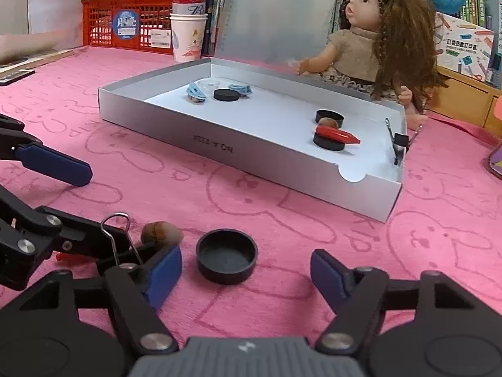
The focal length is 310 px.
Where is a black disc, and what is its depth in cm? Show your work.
Location: (227, 95)
Opposite edges: (213, 95), (240, 95)
Size in pixels = 240 - 213 = 27 px
True size ≈ 3.4 cm
Distance = focal length · true size / size in pixels = 310 · 3.4 / 27 = 39.0 cm
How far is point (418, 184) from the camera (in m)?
0.269
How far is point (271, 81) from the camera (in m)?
0.436
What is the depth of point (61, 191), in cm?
20.4
